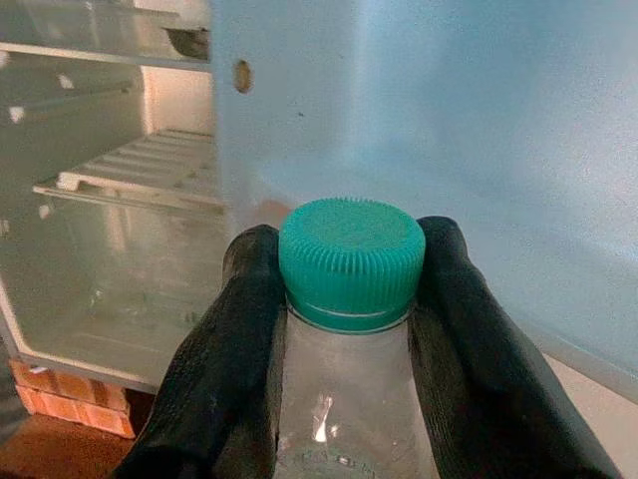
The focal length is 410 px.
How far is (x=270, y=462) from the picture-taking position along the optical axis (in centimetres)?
6.6

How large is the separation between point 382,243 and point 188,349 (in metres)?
0.04

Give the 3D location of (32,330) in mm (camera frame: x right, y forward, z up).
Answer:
(-403, 566, -134)

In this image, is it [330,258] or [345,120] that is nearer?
[330,258]

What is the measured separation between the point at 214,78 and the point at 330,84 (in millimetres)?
64

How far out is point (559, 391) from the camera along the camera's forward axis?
0.198 feet

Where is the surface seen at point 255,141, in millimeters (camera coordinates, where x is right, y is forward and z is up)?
(-30, 194, 45)

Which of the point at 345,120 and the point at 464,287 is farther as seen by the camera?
the point at 345,120

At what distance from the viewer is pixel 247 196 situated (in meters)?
0.20

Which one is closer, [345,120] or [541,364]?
[541,364]

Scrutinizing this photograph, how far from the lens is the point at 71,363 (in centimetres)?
54.5

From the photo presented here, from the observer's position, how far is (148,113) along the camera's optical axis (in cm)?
69.8

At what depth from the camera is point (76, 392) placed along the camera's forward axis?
0.62 meters

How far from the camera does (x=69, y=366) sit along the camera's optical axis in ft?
1.81

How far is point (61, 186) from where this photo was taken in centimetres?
50.8

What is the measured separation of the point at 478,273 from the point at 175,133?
0.65 meters

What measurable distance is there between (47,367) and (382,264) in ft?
2.16

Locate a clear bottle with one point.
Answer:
[351, 400]
